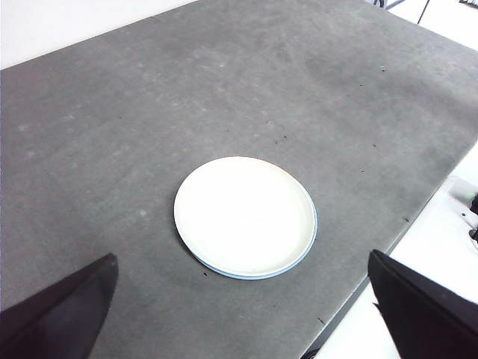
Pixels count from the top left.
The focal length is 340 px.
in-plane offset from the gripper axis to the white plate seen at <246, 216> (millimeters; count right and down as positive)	(2, 159)
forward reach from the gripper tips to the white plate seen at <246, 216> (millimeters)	353
